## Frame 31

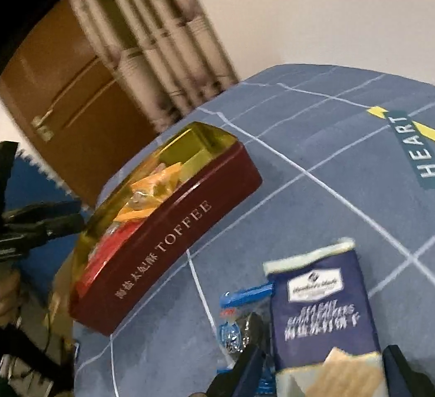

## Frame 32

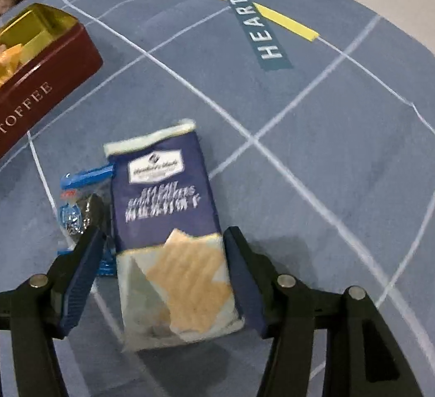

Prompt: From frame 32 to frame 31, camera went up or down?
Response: up

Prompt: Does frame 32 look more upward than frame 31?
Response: no

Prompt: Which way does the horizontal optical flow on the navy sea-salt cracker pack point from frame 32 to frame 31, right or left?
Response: right

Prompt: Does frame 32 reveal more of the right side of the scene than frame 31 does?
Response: yes

